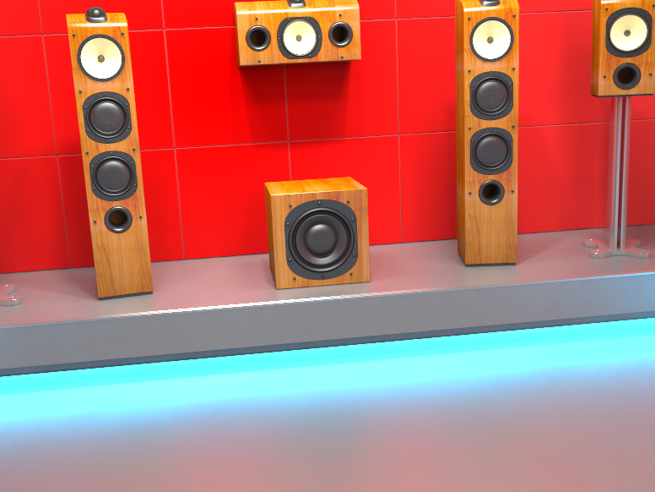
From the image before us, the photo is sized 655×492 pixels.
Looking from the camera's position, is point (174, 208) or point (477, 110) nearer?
point (477, 110)

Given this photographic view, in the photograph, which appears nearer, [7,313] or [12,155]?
[7,313]

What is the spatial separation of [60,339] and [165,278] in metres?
0.59

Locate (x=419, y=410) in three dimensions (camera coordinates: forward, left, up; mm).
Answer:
(2325, -282, -507)

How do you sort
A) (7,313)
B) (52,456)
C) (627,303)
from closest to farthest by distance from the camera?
(52,456) < (7,313) < (627,303)

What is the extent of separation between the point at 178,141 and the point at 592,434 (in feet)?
6.67

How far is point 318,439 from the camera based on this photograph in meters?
2.17

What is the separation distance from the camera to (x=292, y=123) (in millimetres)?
3290

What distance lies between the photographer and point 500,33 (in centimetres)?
282

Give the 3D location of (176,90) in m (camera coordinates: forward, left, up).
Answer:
(3.19, 0.65, 0.66)

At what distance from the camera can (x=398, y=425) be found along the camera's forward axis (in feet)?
7.32

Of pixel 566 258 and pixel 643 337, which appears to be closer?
pixel 643 337

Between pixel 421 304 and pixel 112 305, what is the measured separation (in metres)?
1.12

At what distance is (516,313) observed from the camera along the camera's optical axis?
277 cm

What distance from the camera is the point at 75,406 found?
2455 mm

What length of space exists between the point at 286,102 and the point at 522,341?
141 centimetres

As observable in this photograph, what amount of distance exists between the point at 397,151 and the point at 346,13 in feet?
2.23

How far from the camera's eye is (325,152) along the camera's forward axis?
3.34m

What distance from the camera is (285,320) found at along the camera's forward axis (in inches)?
104

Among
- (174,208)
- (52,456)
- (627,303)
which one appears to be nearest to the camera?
(52,456)

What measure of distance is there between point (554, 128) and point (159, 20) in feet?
6.02

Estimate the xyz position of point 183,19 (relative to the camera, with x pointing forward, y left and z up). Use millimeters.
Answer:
(3133, 607, 952)

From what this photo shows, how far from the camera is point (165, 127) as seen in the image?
321 centimetres
